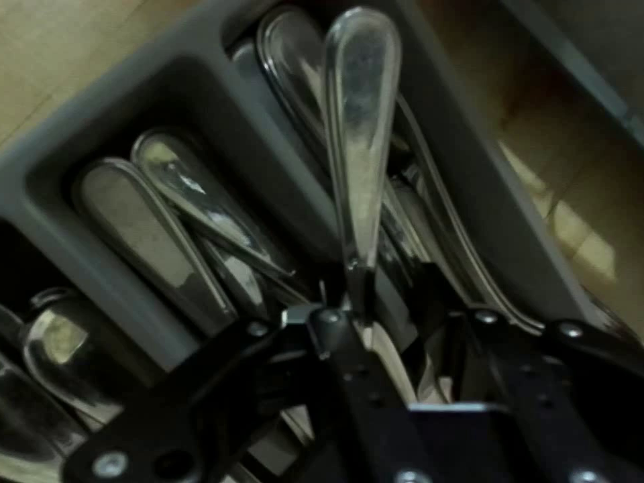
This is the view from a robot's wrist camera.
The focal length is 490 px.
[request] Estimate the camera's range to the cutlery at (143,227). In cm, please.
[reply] It's 15.1 cm away.
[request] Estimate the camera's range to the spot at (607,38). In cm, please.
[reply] It's 15.0 cm away.
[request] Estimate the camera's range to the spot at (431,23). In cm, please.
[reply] It's 20.1 cm away.
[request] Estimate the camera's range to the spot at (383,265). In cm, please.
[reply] It's 18.1 cm away.
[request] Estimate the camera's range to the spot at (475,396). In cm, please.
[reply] It's 11.4 cm away.
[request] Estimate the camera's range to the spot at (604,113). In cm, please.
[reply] It's 20.3 cm away.
